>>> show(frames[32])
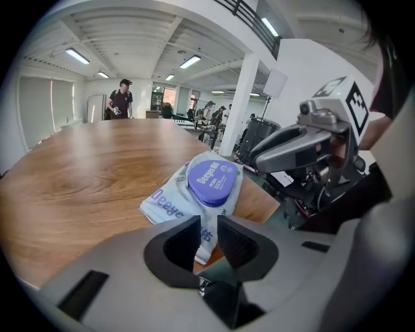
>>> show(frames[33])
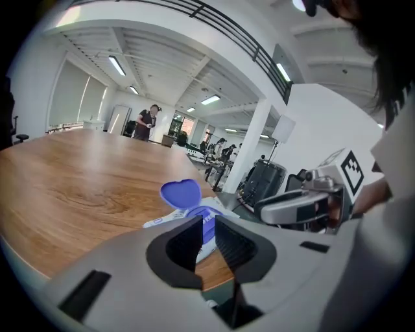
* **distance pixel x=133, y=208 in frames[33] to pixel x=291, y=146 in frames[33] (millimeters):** 2979
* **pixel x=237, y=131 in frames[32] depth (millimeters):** 2185
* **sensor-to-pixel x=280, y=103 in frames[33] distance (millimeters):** 2038
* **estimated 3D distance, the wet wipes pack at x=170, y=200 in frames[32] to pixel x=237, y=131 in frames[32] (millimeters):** 2348
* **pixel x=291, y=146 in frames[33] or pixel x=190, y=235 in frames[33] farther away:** pixel x=291, y=146 in frames[33]
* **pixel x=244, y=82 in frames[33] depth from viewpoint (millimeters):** 1608
